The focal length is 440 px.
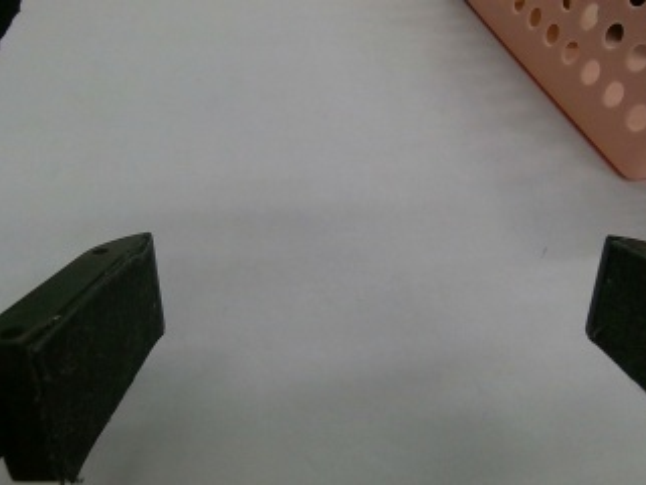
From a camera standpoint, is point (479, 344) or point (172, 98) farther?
point (172, 98)

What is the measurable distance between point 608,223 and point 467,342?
7.8cm

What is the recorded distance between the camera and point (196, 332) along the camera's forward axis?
0.121 metres

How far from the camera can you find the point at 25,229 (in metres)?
0.136

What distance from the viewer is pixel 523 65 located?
0.712ft

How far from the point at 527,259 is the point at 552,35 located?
0.386 feet

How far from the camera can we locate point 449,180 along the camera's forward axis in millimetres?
164

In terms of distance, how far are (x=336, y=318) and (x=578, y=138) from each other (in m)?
0.140

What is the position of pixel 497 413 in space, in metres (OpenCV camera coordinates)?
(0.046, 0.045, 0.113)

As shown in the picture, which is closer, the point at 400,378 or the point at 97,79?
the point at 400,378

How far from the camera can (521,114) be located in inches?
7.68

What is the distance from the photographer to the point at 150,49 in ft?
0.656

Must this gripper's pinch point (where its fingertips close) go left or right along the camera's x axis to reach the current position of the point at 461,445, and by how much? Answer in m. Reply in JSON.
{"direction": "right", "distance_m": 0.023}

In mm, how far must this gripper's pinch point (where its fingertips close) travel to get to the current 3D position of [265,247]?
41

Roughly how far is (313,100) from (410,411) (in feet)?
0.432

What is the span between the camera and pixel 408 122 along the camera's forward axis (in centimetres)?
18.4

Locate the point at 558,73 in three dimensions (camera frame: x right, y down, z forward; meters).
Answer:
(0.105, -0.075, 0.193)

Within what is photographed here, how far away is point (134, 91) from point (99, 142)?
0.105 ft

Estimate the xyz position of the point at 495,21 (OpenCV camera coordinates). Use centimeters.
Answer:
(9.1, -11.7, 22.8)

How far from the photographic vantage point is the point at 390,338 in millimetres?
124

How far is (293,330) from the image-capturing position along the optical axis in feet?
0.404

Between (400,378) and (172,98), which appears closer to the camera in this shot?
(400,378)

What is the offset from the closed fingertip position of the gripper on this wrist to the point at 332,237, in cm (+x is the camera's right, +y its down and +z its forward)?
(-0.9, -0.8, 3.1)

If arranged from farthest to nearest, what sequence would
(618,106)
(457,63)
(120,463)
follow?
(457,63), (618,106), (120,463)

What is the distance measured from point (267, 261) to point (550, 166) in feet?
0.396

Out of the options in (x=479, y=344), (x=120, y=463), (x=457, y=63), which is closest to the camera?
(x=120, y=463)

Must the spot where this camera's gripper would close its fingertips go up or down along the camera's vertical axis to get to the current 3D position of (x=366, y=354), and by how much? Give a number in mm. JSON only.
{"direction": "down", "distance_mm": 24}
